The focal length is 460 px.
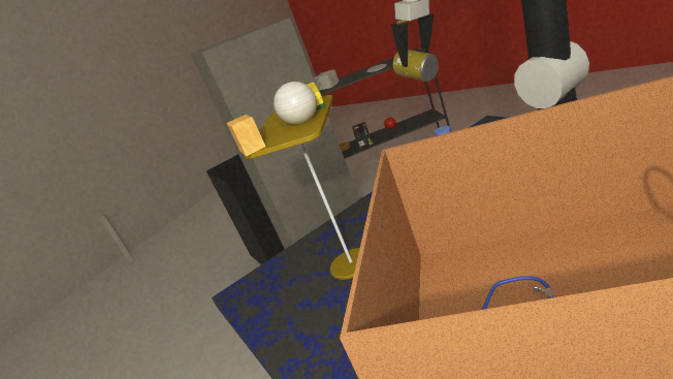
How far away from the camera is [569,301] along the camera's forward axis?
0.351m

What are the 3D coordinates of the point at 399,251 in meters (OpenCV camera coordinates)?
(0.096, 0.091, 0.686)

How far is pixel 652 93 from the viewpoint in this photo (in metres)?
0.625

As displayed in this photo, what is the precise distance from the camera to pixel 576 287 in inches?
25.09

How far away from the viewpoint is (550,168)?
711 millimetres

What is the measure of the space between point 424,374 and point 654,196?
539 millimetres

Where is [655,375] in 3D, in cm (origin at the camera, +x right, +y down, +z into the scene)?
(26.8, 15.6, 37.2)

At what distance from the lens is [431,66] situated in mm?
1211

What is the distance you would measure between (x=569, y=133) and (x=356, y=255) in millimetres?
444

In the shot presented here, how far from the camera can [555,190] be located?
2.385ft

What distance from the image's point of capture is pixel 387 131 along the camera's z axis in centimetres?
226.3

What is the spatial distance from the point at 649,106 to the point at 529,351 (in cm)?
46.8

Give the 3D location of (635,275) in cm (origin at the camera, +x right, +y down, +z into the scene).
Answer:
(41.7, 12.0, 61.5)

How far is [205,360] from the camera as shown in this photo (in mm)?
2306

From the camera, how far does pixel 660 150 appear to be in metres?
0.663
